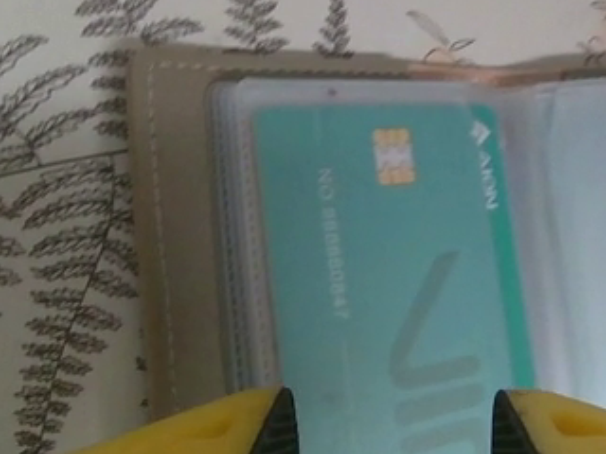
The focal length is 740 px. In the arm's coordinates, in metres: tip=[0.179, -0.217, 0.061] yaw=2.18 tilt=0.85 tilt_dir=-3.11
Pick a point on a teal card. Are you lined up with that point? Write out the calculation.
Teal card: at (385, 197)
Where the gripper would land if it went straight down: (255, 395)
Offset right in the image ≈ 0.020 m
Offset up in the image ≈ 0.036 m
Image right, in the arm's axes = (cos(yaw), sin(yaw)) = (cos(2.18), sin(2.18)) = (-0.572, 0.820)
Image up, in the arm's axes = (-sin(yaw), cos(yaw)) = (-0.820, -0.572)
Move = offset right × image right + offset up × image up = 0.020 × (-0.572, 0.820) + 0.036 × (-0.820, -0.572) = (-0.041, -0.004) m
Goal = tip + move = (0.179, -0.217) + (-0.041, -0.004) = (0.138, -0.221) m
Distance to move = √((-0.041)² + (-0.004)²) = 0.041 m
Lined up (within 0.02 m)? 0.041 ≥ 0.02, so no
